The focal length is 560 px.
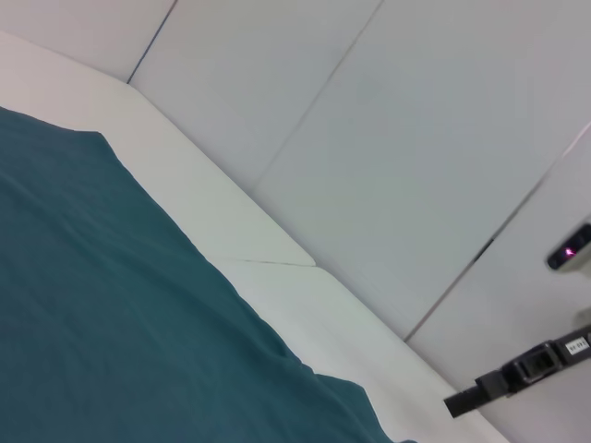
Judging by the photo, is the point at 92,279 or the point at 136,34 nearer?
the point at 92,279

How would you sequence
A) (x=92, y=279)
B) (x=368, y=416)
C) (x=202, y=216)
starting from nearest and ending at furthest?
(x=92, y=279)
(x=368, y=416)
(x=202, y=216)

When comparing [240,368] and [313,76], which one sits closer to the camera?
[240,368]

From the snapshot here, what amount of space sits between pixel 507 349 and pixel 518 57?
415 mm

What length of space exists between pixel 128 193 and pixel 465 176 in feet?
1.582

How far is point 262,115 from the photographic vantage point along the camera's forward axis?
102.0 cm

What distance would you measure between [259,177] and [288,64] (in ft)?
0.680

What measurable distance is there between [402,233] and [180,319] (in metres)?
0.470

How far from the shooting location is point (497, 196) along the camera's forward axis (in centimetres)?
81.1

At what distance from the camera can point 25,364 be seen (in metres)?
0.344

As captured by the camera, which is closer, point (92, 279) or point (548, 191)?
point (92, 279)

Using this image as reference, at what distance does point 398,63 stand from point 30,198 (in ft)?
2.001

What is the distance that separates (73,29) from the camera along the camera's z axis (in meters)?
1.002

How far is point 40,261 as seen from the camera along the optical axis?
1.454 feet

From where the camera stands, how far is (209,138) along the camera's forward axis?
107.7 centimetres

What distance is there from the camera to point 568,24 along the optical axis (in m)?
0.787

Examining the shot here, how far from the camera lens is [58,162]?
24.27 inches

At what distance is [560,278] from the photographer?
2.491ft

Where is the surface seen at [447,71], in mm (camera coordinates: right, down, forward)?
(240, -235, 861)

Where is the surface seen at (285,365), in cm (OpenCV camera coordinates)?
(-0.3, 13.2, 52.7)

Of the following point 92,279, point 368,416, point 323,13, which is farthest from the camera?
point 323,13

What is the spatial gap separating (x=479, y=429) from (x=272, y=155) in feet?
1.801

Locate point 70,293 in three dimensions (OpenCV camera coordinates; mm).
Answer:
(-167, 52, 432)
